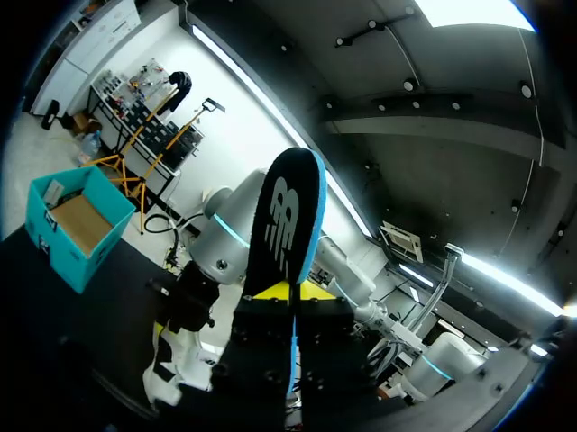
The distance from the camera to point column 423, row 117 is 159 cm.
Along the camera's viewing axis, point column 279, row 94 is 289 cm out.
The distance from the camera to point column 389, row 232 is 432 cm.
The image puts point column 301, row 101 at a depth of 309 cm.
